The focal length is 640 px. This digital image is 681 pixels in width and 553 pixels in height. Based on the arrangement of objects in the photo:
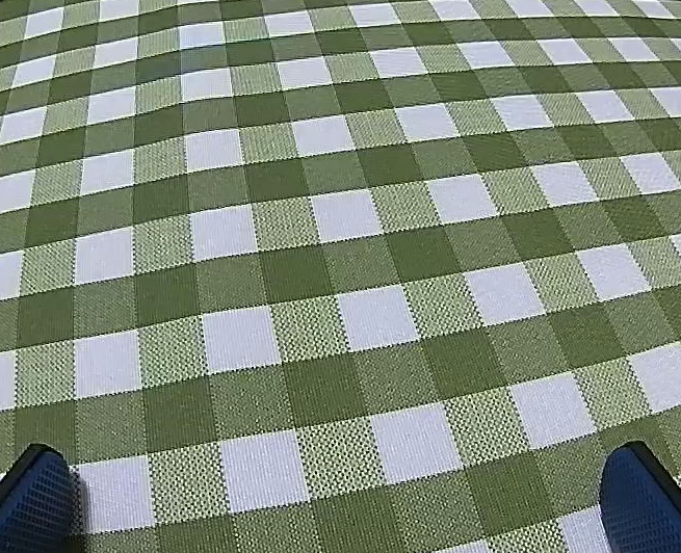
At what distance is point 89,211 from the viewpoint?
15.3 cm

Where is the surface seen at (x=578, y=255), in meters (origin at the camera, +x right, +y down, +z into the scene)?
(0.057, -0.005, 0.145)

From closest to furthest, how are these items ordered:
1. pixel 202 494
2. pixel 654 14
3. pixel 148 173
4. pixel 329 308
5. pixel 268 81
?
pixel 202 494 < pixel 329 308 < pixel 148 173 < pixel 268 81 < pixel 654 14

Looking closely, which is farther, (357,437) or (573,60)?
(573,60)

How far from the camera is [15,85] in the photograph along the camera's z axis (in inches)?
7.30

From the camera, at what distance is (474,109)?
0.575 ft

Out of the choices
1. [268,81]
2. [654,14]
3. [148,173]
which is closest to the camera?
[148,173]

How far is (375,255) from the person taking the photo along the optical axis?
145mm

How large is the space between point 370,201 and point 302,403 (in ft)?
0.180

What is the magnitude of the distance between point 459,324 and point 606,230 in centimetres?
4.9

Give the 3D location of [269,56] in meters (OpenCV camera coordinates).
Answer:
(-0.022, -0.068, 0.189)

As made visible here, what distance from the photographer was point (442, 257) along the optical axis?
145 mm

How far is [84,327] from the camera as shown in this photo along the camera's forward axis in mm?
133

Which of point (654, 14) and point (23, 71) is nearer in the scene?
point (23, 71)

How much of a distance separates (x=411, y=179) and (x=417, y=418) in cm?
6.4

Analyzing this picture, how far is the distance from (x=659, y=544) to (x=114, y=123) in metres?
0.167

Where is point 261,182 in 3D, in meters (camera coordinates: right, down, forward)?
(-0.020, -0.023, 0.158)

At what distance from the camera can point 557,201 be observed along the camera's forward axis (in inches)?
6.12

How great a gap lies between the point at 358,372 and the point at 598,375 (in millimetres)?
51

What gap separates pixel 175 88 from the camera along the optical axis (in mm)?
180

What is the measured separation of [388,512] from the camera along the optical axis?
0.363 ft

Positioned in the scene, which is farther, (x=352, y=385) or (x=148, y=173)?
(x=148, y=173)

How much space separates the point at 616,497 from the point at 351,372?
57 millimetres
